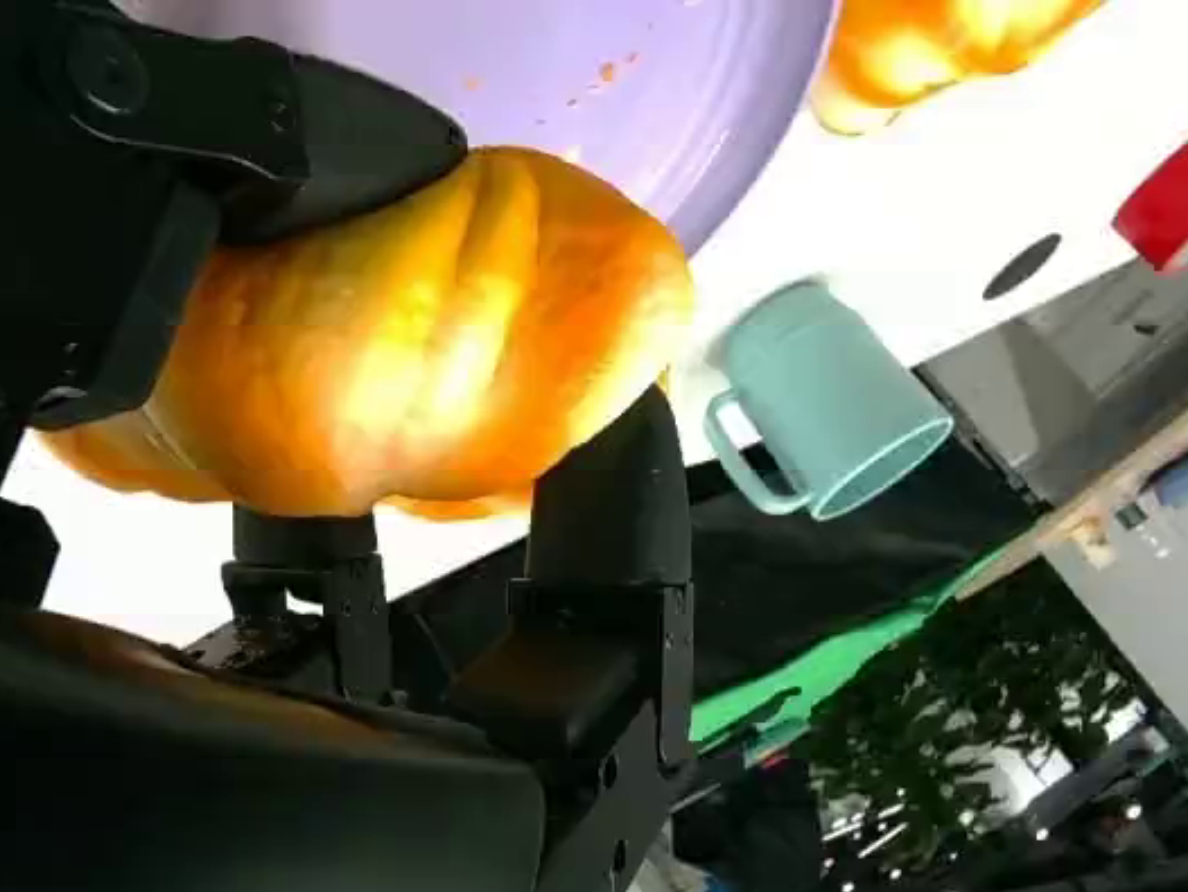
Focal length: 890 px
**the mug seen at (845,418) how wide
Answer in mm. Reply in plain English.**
Close to 108 mm.

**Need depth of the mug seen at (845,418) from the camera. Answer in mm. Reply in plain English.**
The mug seen at (845,418) sits about 395 mm away.

